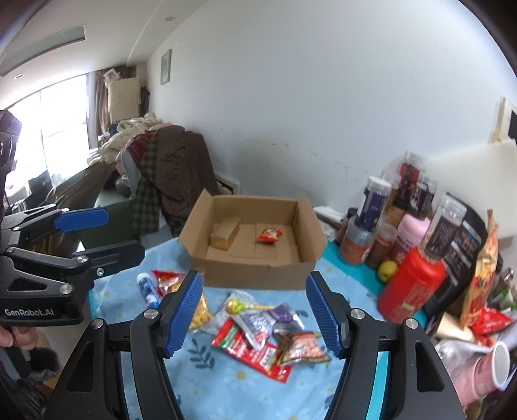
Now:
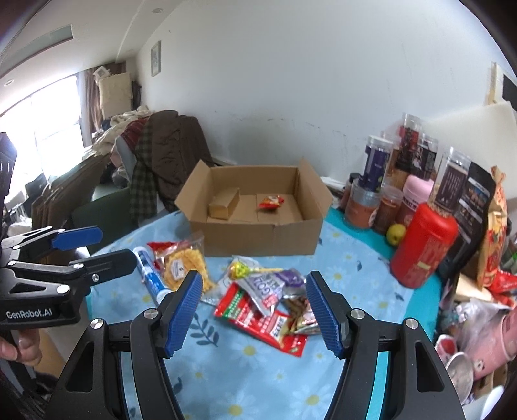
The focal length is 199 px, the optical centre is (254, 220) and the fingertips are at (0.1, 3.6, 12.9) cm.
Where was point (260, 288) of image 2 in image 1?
[253, 324]
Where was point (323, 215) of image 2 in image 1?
[317, 258]
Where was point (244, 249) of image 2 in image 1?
[241, 283]
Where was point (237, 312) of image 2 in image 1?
[232, 343]
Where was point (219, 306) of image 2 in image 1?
[216, 337]
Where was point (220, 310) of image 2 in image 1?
[217, 341]
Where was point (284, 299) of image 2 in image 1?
[274, 333]
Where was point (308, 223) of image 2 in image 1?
[302, 265]
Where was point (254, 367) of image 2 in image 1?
[244, 389]
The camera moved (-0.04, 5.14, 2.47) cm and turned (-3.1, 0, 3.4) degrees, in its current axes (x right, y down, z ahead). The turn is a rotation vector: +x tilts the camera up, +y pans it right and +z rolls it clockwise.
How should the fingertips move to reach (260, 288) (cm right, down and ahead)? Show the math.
Match in image 1: (253, 324)
Lens distortion: too large to triangulate
Depth by eye ≈ 25.4 cm
Right of the camera ≈ 0.7 cm
Down from the camera ≈ 9.0 cm
Offset = (right, down, depth) − fingertips = (0.7, 9.0, 25.4) − (0.1, 3.6, 12.9) = (0.6, 5.4, 12.5) cm
Is that point where the fingertips would close? no
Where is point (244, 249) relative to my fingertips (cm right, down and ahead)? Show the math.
Match in image 1: (241, 283)
Lens distortion: too large to triangulate
Depth by eye ≈ 35.9 cm
Right of the camera ≈ -2.0 cm
Down from the camera ≈ 5.3 cm
Offset = (right, down, depth) − fingertips = (-2.0, 5.3, 35.9) − (0.1, 3.6, 12.9) = (-2.1, 1.7, 23.0) cm
Is that point where the fingertips would close? no
